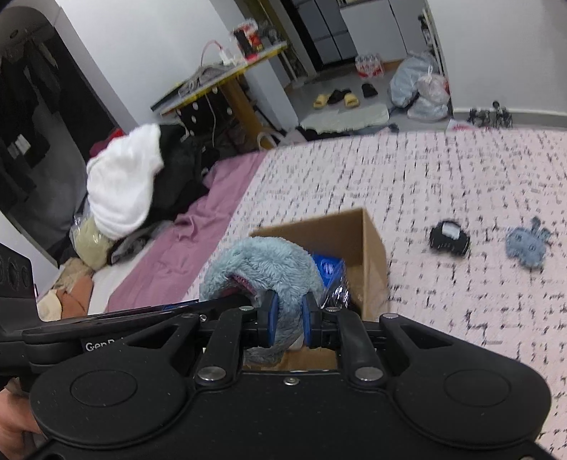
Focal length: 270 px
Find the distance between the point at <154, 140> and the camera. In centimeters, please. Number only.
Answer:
64.8
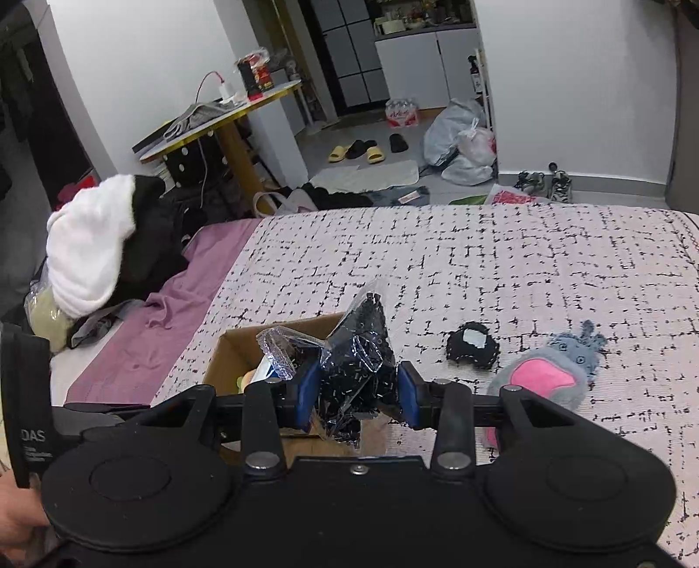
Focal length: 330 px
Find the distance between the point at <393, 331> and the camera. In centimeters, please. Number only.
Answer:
38.6
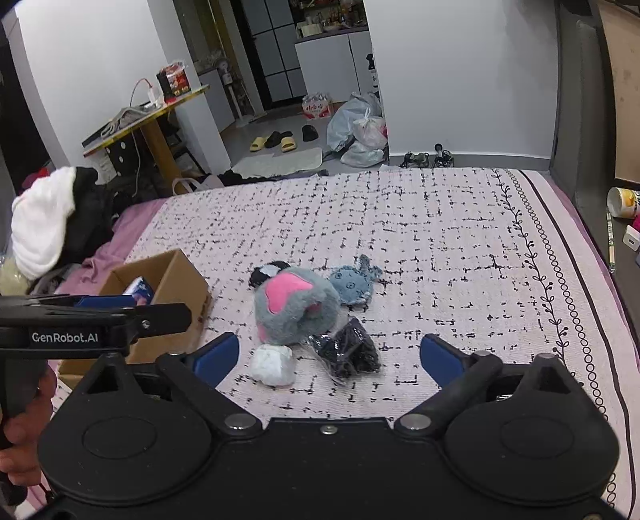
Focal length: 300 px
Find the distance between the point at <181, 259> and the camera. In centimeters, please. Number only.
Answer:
35.2
